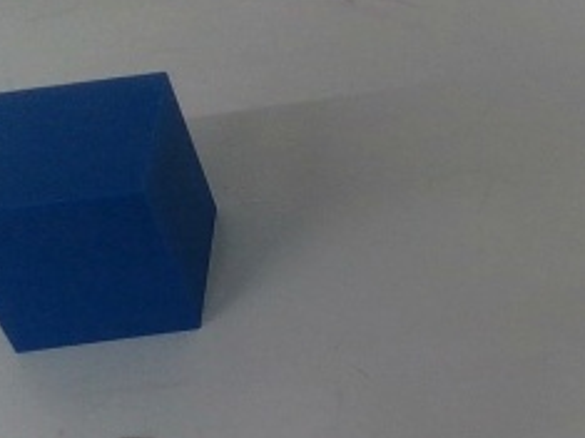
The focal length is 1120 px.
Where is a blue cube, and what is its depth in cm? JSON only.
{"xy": [75, 215], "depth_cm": 27.6}
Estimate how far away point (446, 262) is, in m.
0.316
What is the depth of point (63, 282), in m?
0.292
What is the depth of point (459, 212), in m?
0.332
